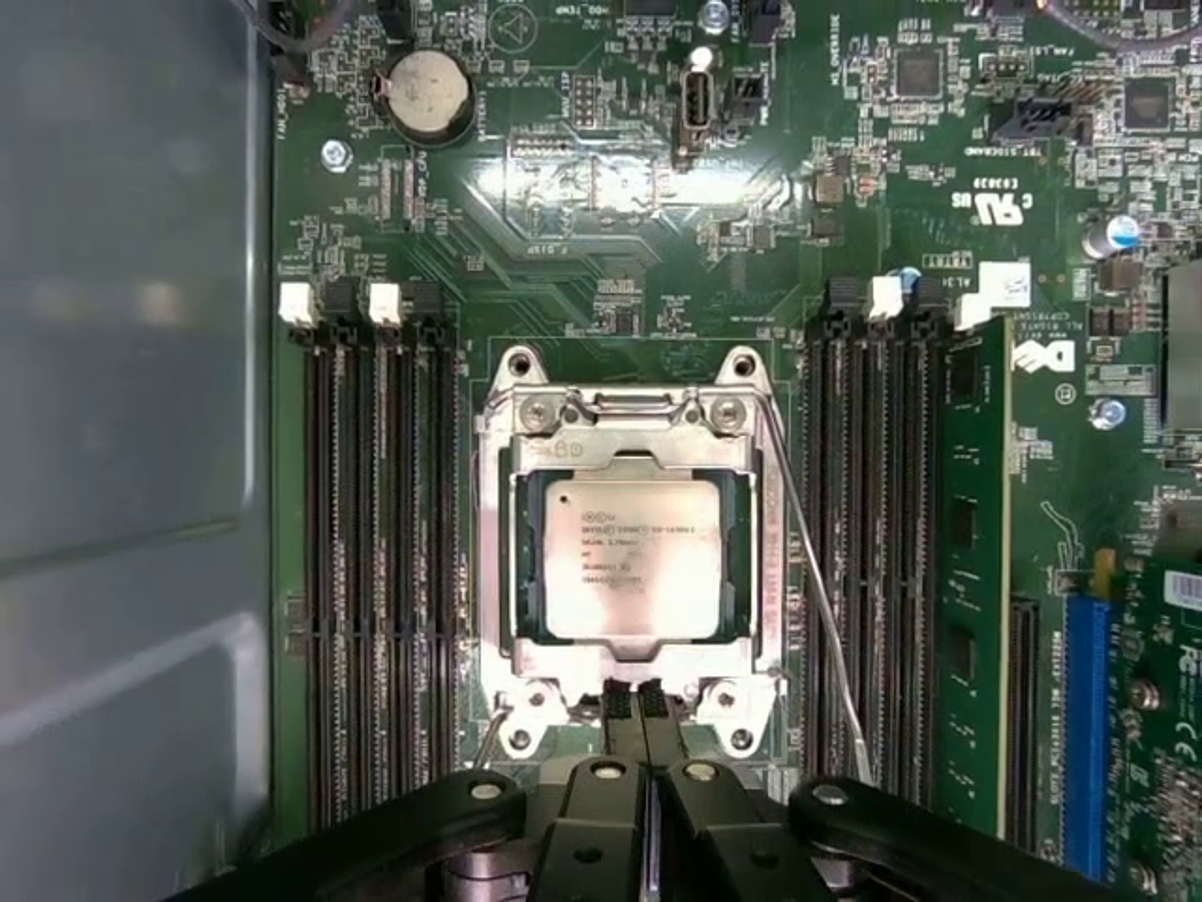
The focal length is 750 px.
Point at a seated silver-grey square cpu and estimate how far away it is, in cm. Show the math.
Pixel: (631, 540)
Endpoints: (476, 552), (785, 552)
Apparent size = 785 − 476 = 309 px
Real size ≈ 7.8 cm
Depth = focal length × real size / apparent size = 750 × 7.8 / 309 = 18.9 cm
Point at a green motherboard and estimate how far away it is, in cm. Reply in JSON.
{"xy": [870, 196], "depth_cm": 18.9}
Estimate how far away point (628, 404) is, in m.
0.183
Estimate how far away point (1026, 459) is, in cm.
19.0
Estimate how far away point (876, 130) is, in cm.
18.8
